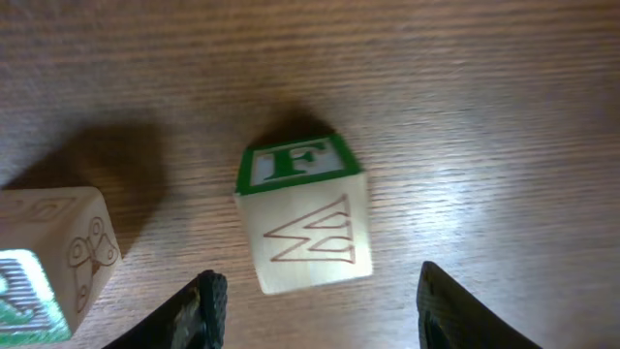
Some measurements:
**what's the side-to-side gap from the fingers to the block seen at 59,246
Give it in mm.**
left 61 mm

